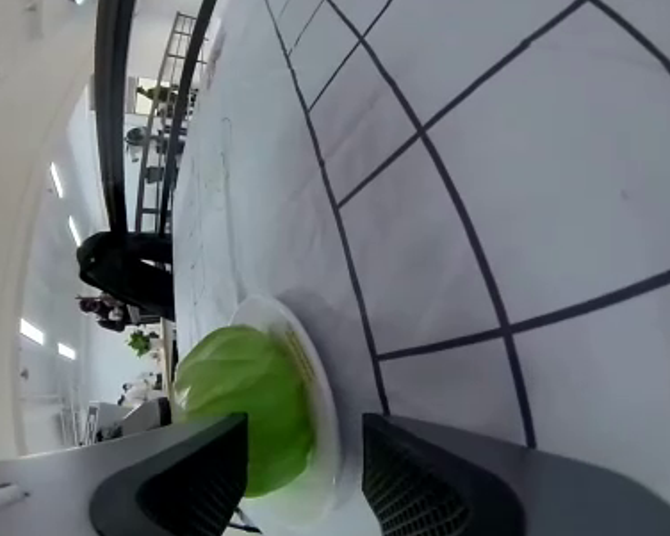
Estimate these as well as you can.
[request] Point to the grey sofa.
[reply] I don't see the grey sofa anywhere in the frame.
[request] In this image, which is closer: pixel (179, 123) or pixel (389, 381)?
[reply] Pixel (389, 381), I think.
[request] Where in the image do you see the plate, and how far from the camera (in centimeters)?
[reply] (321, 389), 11.8 centimetres
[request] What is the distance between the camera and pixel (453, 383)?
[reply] Somewhere near 7.4 centimetres.
